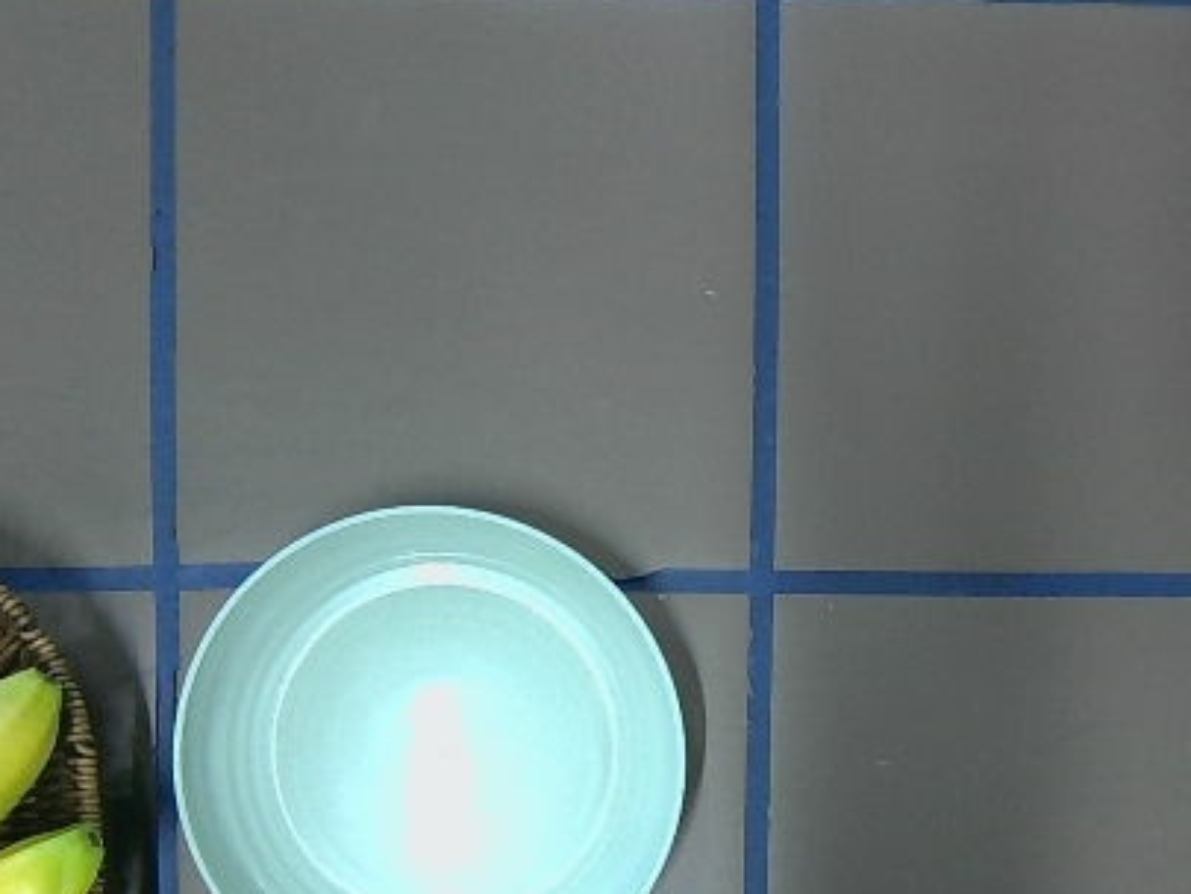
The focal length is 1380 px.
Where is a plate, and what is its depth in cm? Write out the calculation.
Position in the image: (433, 727)
Opposite edges: (174, 757), (683, 757)
Apparent size = 683 - 174 = 509 px
True size ~ 19.3 cm
Distance from the camera = focal length * true size / apparent size = 1380 * 19.3 / 509 = 52.3 cm
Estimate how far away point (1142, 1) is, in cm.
53.7
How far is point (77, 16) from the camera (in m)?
0.530
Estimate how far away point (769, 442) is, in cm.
54.5
